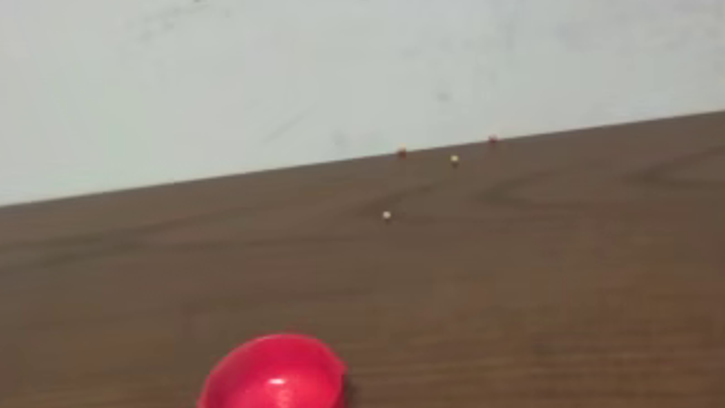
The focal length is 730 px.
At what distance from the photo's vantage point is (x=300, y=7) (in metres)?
0.57

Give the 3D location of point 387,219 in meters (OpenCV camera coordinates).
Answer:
(0.018, 0.012, 0.517)

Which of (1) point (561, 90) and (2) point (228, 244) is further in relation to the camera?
(1) point (561, 90)

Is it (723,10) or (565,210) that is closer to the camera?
(565,210)

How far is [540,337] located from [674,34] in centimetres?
32.1

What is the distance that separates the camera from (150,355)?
41.4cm

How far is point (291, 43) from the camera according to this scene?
1.917 ft

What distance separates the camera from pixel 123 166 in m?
0.64

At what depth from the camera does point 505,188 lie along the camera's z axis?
0.53 meters

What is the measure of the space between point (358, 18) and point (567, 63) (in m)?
0.17

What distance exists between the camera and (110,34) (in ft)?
1.93

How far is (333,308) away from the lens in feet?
1.40

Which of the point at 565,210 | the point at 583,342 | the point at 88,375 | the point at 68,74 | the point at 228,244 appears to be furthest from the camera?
the point at 68,74

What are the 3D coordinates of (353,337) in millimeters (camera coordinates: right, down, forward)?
(-5, 74, 397)

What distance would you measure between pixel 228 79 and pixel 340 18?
0.10m

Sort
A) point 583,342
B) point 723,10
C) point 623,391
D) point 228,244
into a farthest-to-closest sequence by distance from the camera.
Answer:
1. point 723,10
2. point 228,244
3. point 583,342
4. point 623,391

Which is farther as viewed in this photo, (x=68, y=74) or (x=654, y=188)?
(x=68, y=74)

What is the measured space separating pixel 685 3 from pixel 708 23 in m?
0.03

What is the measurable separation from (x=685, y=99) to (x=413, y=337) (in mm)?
350

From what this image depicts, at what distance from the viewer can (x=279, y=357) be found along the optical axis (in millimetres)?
356

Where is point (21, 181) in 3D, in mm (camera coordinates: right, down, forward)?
(-295, -18, 645)

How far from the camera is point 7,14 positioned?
22.99 inches

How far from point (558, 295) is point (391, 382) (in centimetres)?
11.1
